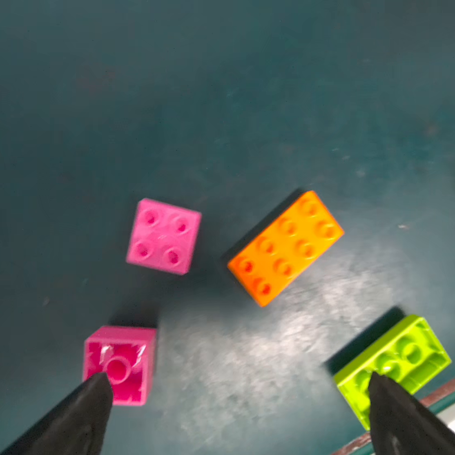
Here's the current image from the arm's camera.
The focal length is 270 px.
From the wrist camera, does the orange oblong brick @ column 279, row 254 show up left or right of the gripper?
right
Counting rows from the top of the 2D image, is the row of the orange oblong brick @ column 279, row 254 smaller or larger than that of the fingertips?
smaller
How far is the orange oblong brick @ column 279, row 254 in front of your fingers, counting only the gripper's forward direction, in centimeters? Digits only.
7.4
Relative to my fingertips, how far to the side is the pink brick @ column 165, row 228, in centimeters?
left: 4.0
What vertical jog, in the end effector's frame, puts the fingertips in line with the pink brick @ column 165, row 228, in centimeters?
up: 2.7
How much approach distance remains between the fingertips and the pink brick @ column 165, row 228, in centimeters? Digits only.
6.8
